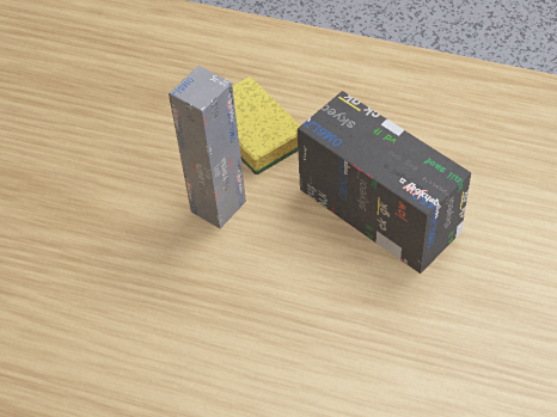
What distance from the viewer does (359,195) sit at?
3.307 feet

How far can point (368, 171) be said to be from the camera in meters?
0.976

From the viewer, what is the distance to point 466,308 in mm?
993

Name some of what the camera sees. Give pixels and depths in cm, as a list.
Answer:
- box [383, 181]: 96.8 cm
- sponge [262, 127]: 110.9 cm

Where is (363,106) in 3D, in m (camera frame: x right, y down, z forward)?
(0.084, -0.100, 1.025)

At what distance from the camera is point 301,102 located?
116.6 cm

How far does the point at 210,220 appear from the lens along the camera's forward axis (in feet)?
3.487

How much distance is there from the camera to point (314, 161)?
1029 millimetres

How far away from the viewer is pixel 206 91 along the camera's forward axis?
0.938 meters

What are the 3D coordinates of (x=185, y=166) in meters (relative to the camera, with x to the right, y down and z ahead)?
(-0.090, -0.040, 1.015)

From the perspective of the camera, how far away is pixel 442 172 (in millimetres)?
971
